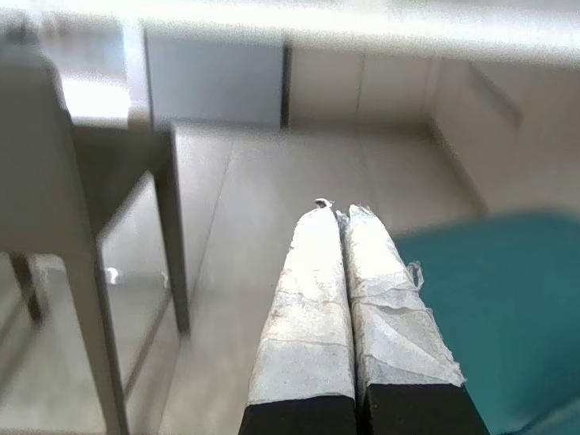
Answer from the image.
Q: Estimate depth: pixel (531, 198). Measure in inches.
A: 57.0 in
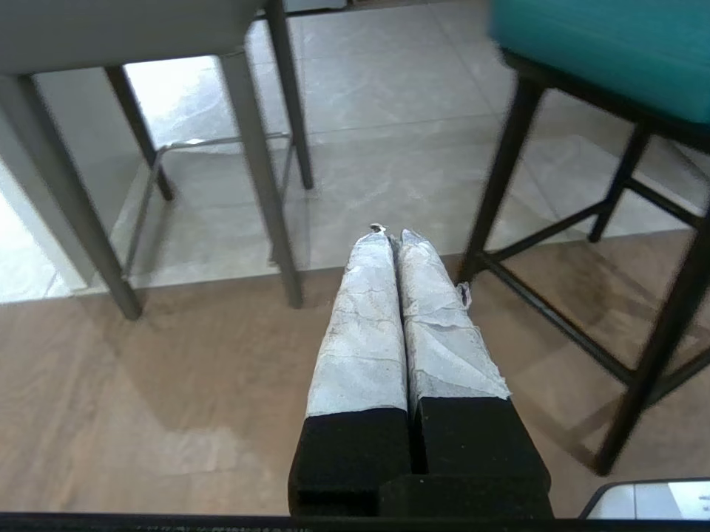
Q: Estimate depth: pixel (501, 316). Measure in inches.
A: 37.6 in
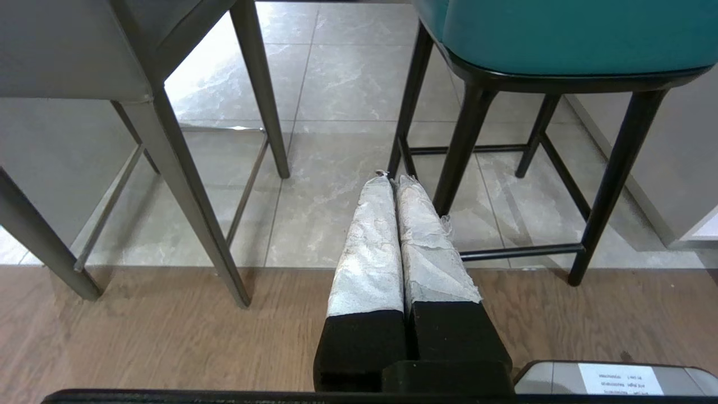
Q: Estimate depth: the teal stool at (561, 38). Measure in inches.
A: 15.2 in
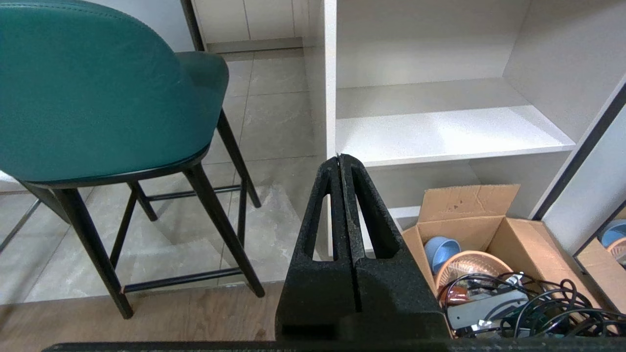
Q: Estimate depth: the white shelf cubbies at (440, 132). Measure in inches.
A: 28.8 in
